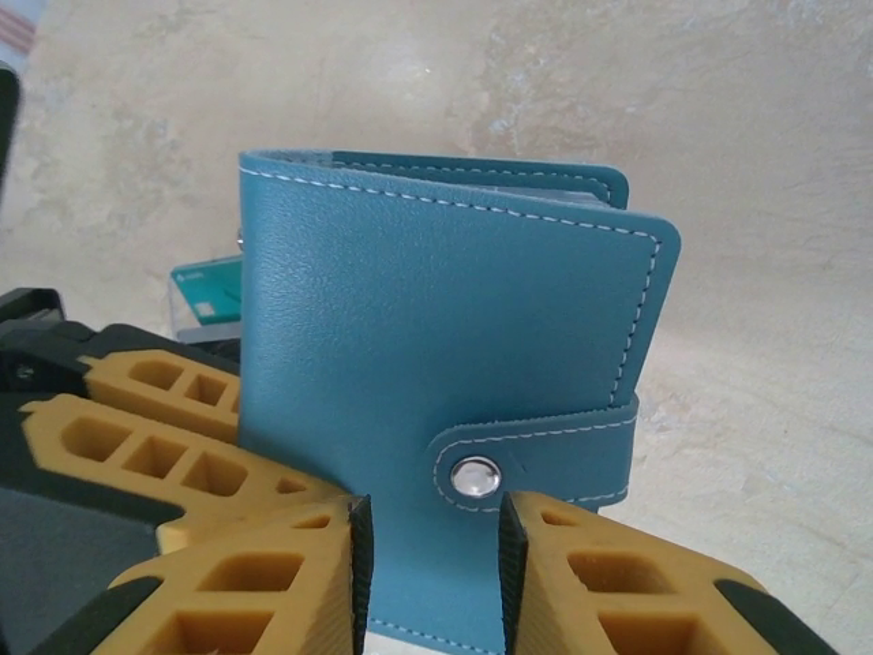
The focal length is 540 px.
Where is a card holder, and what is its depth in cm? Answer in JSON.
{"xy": [450, 314], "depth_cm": 9.4}
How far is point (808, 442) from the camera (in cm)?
23.4
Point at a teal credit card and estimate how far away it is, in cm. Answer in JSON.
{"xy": [210, 285], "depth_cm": 29.9}
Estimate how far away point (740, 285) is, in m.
0.25
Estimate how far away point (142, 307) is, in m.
0.41
